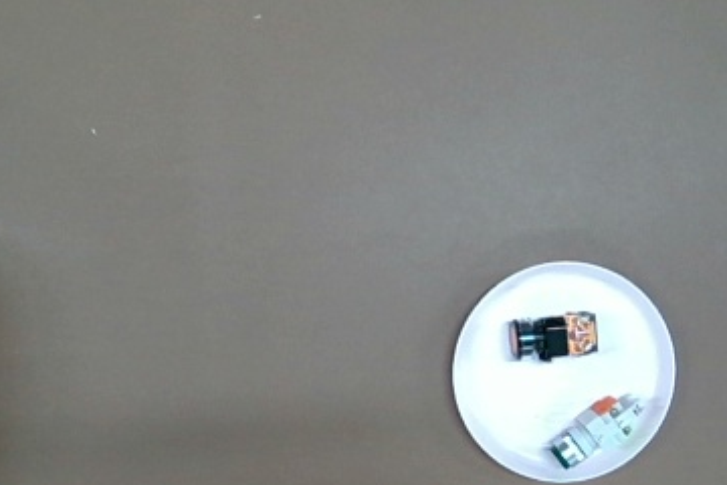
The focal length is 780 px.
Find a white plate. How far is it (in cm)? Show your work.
Location: (511, 403)
Opposite edges: (453, 372), (675, 372)
Span in the image = 675 − 453 = 222 px
Actual span ≈ 18.6 cm
Depth = focal length × actual span ÷ span in the image = 780 × 18.6 ÷ 222 = 65.4 cm
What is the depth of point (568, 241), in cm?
65.6
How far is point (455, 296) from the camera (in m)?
0.662
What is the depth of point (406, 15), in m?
0.642
